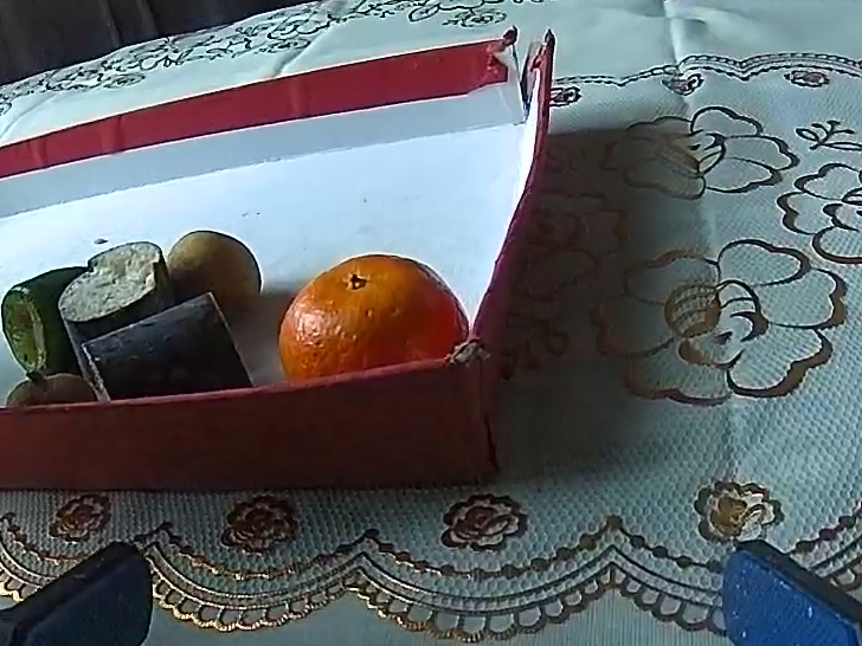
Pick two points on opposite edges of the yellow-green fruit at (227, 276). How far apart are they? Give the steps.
Actual span ≈ 2.9 cm
Endpoints: (168, 254), (260, 289)
Span in the image = √((260 − 168)² + (289 − 254)²) = 98 px
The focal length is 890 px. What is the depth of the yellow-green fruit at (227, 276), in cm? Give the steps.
Distance = focal length × actual span ÷ span in the image = 890 × 2.9 ÷ 98 = 26.3 cm
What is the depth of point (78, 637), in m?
0.101
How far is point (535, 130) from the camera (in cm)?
26.0
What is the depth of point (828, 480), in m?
0.167
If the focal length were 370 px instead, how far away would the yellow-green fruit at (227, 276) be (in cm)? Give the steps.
Distance = focal length × actual span ÷ span in the image = 370 × 2.9 ÷ 98 = 10.9 cm
